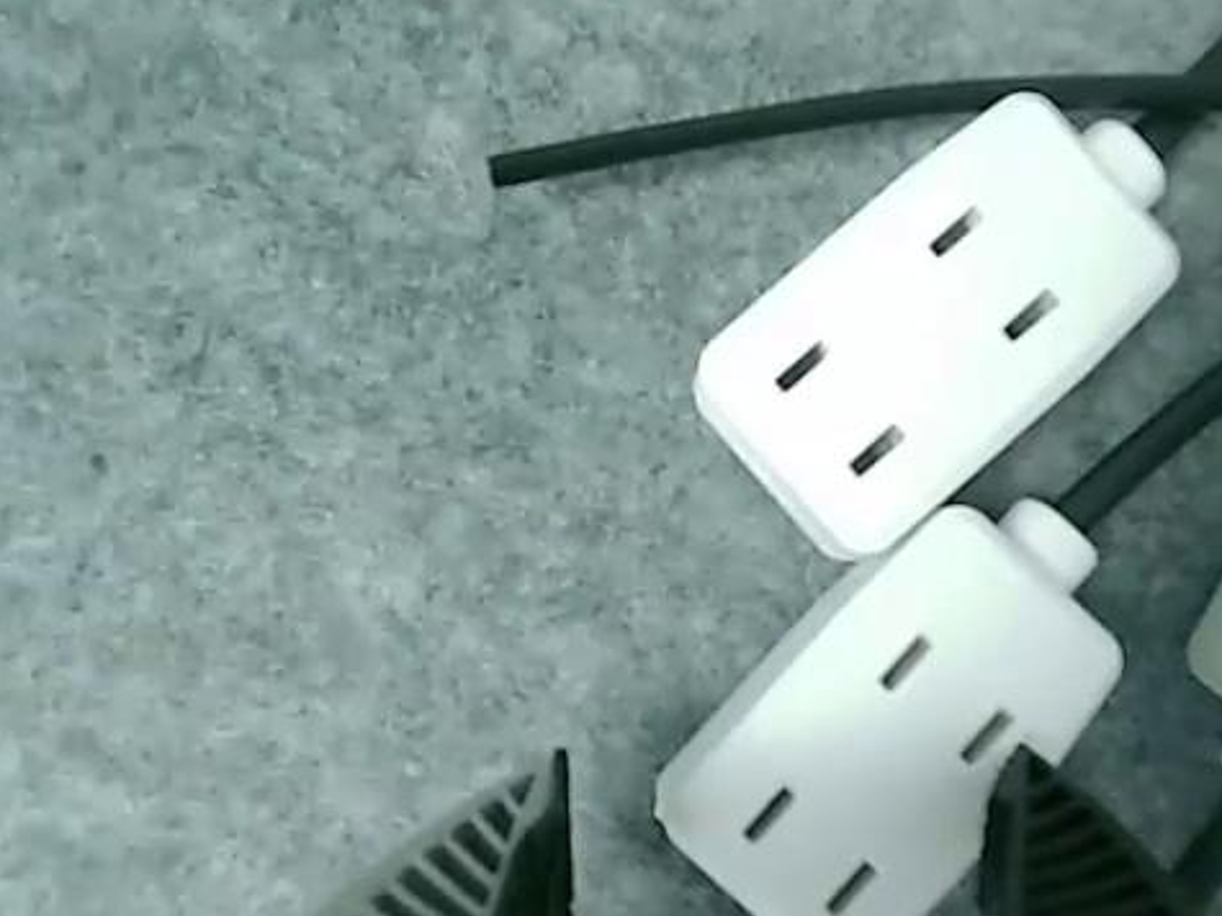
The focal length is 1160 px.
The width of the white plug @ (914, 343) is 29 mm.
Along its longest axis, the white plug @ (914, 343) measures 55 mm.
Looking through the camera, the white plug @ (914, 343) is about 124 mm away.
